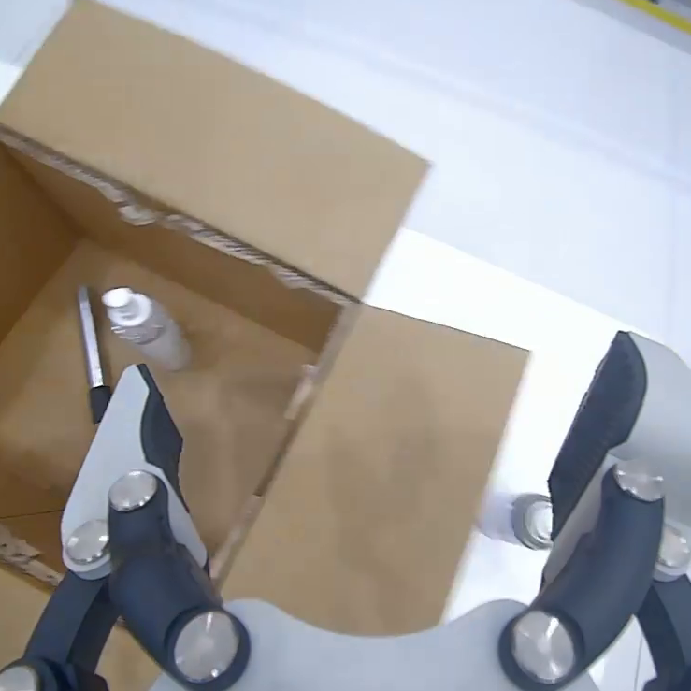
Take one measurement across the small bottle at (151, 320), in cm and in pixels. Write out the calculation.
Physical size ≈ 3.5 cm
Endpoints: (133, 344), (162, 308)
Size in the image = √((162 - 133)² + (344 - 308)²) = 46 px
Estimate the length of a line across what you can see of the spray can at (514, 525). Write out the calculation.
Physical size ≈ 4.2 cm
Endpoints: (514, 544), (516, 494)
Size in the image = √((516 - 514)² + (544 - 494)²) = 50 px
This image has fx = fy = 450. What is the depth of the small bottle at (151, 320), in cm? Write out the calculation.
Distance = focal length · physical size / size in the image = 450 · 3.5 / 46 = 34.2 cm
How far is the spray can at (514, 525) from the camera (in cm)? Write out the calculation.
Distance = focal length · physical size / size in the image = 450 · 4.2 / 50 = 37.8 cm
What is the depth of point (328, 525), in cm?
24.9
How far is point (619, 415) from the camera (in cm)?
8.4
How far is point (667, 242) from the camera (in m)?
1.42
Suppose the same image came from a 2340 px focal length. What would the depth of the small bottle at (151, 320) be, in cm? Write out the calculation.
Distance = focal length · physical size / size in the image = 2340 · 3.5 / 46 = 178.0 cm
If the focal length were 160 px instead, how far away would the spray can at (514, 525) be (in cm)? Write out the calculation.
Distance = focal length · physical size / size in the image = 160 · 4.2 / 50 = 13.4 cm
